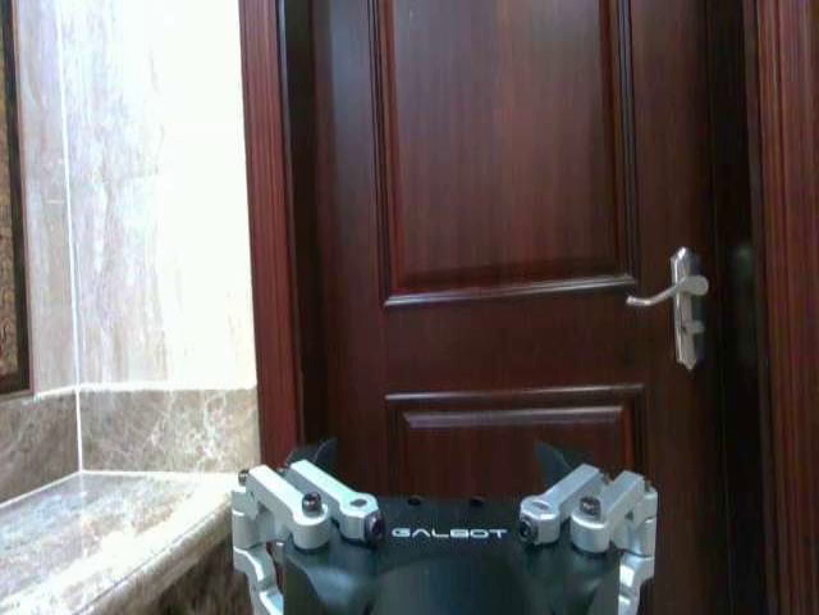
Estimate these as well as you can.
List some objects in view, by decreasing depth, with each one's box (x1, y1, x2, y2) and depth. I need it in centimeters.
- brown wooden door: [312, 0, 728, 615], 70.6 cm
- silver door handle: [627, 247, 709, 370], 61.4 cm

